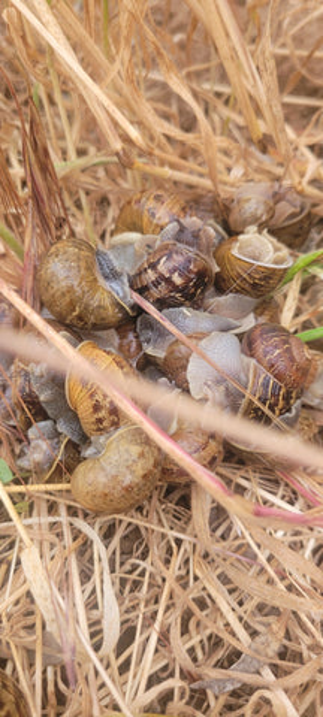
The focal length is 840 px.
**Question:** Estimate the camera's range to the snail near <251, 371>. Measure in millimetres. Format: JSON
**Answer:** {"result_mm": 261}

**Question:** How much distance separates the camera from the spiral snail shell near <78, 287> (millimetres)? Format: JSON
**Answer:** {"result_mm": 260}

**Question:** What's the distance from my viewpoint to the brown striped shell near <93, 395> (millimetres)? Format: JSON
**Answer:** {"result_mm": 249}

